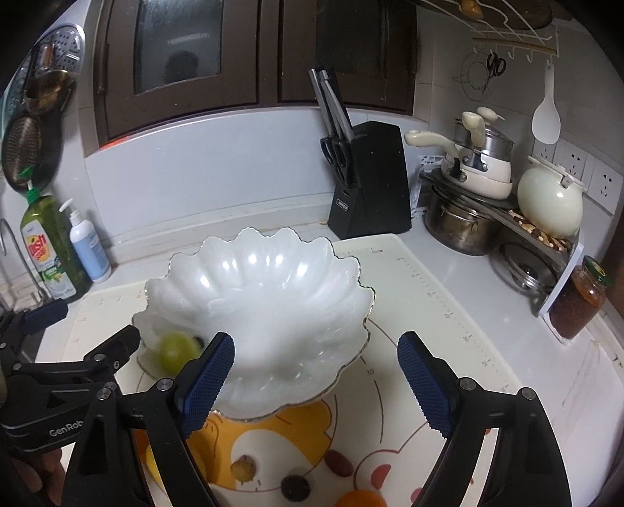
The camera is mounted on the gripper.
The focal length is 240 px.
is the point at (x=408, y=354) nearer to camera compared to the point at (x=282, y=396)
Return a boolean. True
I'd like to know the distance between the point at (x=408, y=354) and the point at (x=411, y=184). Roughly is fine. Approx. 0.50 m.
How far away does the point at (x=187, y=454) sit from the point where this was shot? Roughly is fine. Approx. 0.04 m.
